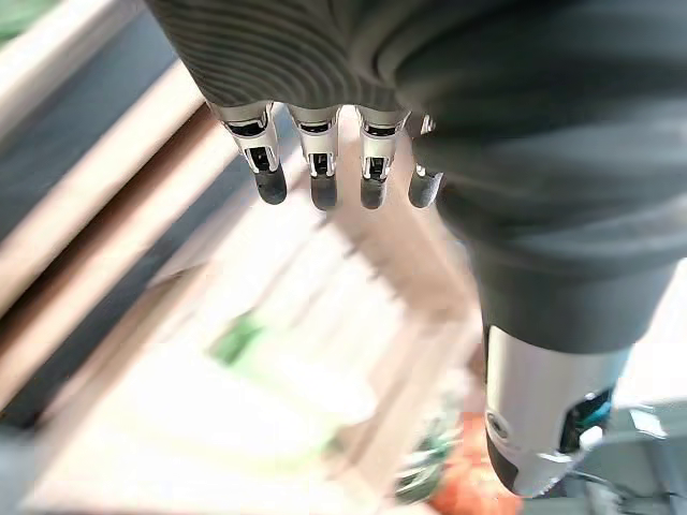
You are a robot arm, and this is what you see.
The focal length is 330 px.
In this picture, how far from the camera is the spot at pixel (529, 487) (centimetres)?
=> Around 10.6 centimetres.
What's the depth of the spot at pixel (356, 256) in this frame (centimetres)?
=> Its depth is about 57.7 centimetres.
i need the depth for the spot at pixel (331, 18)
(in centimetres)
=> 5.9 centimetres.
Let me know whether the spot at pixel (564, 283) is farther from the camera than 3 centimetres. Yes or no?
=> yes
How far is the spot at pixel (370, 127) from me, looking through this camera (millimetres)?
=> 140 millimetres or so.
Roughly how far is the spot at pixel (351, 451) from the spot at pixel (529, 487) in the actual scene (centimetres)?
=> Straight line: 50.8 centimetres.
